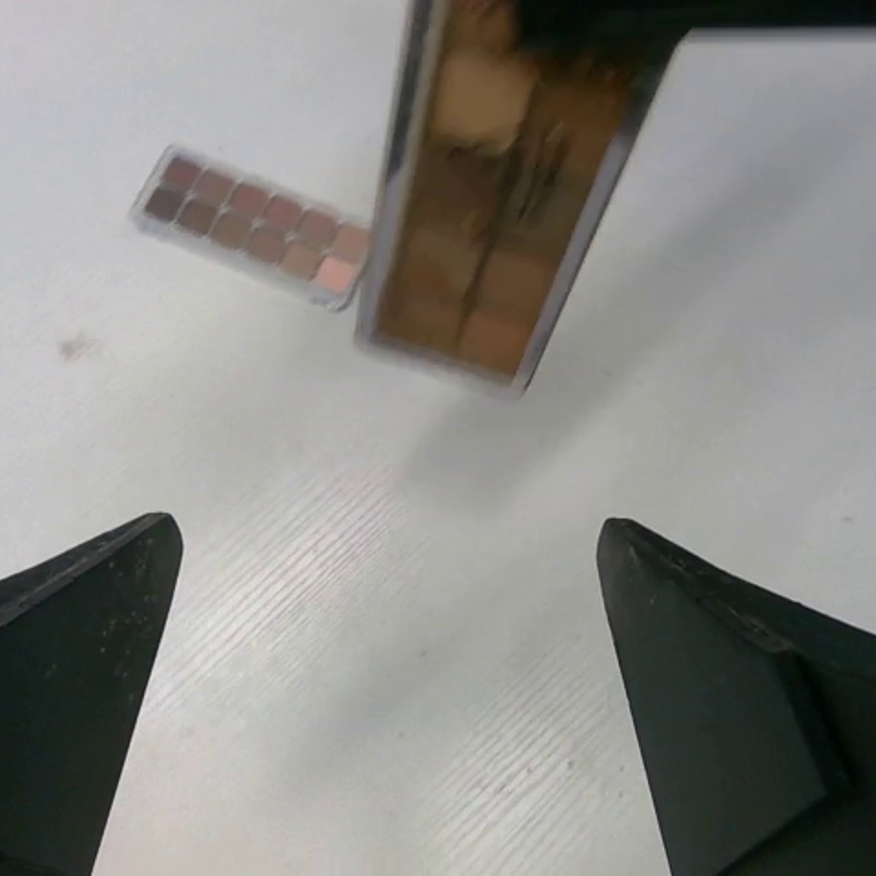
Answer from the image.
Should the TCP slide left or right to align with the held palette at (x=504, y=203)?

right

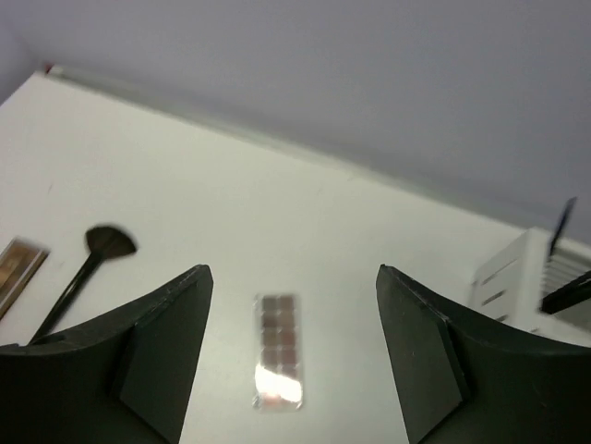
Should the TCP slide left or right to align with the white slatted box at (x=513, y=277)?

right

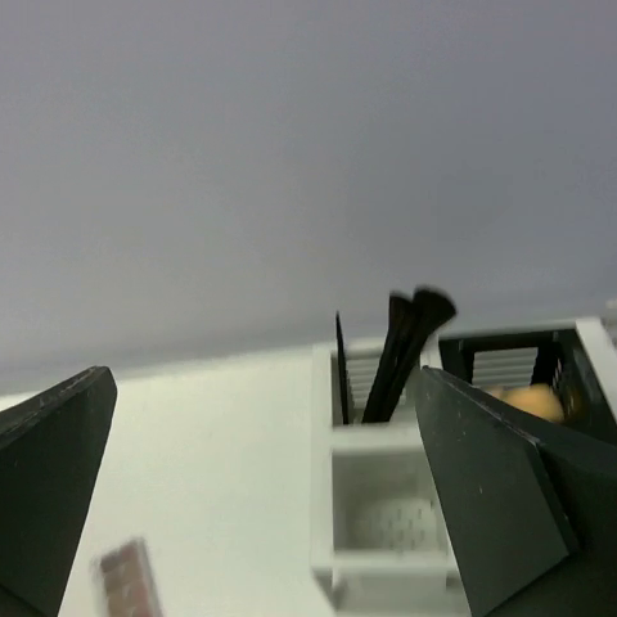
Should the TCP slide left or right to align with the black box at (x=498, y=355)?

right

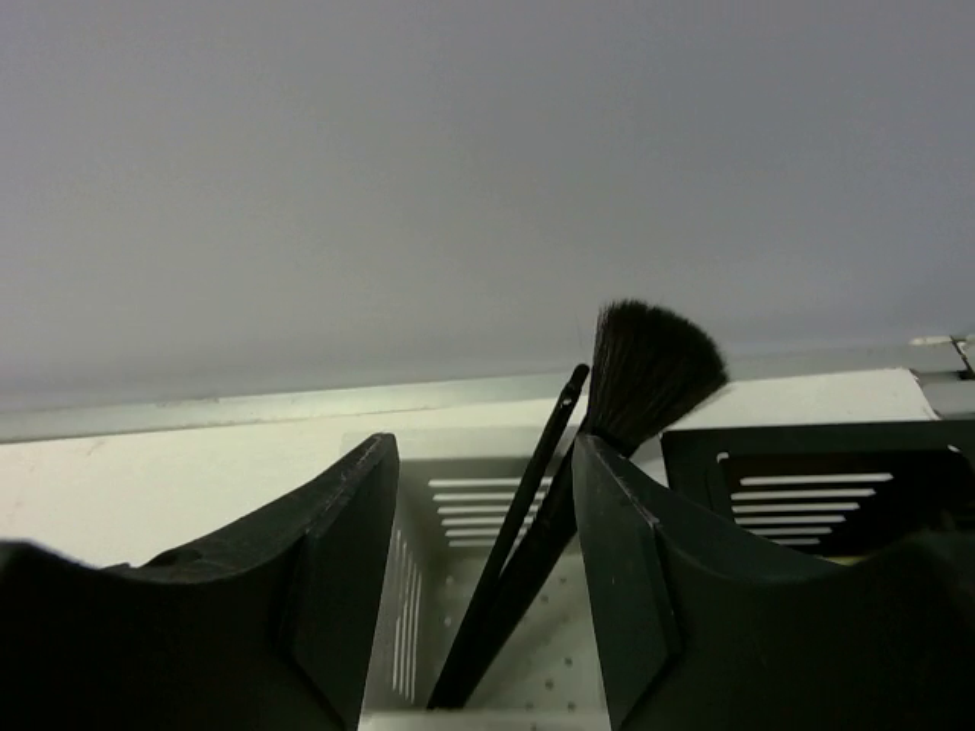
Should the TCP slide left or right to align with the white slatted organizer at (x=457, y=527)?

left

